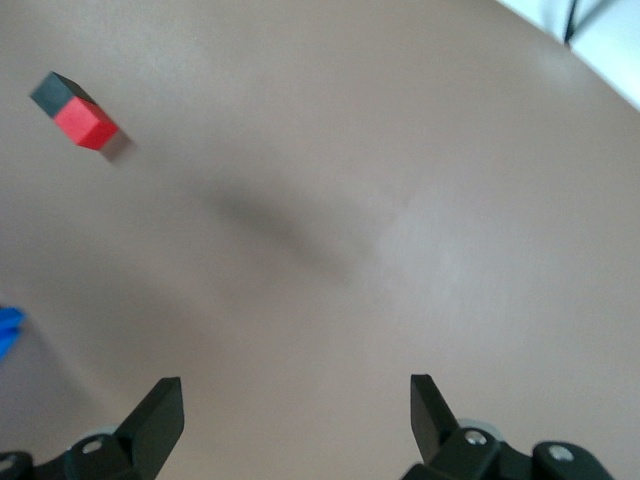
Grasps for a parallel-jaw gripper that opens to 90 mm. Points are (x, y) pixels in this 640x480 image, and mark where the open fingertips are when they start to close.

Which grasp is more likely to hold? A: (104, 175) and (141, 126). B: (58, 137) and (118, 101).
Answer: B

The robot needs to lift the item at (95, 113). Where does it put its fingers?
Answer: [[70, 73], [89, 156]]

